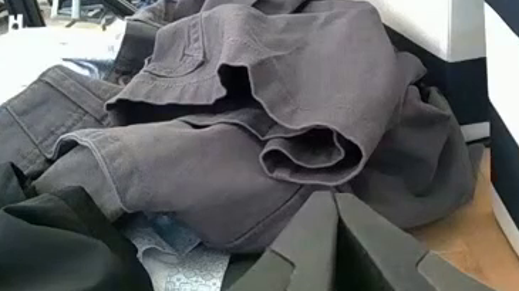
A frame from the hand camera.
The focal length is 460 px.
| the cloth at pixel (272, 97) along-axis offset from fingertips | 6.6 inches |
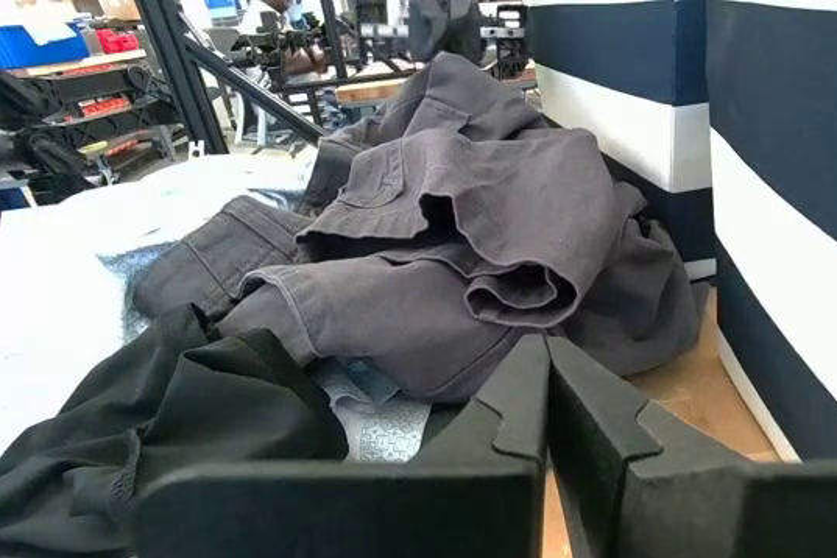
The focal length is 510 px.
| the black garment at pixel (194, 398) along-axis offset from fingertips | 3.5 inches |
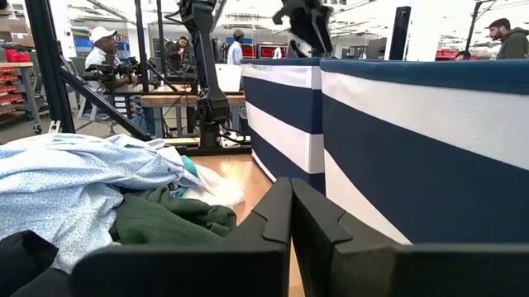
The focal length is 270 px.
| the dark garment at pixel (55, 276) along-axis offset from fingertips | 2.9 inches |
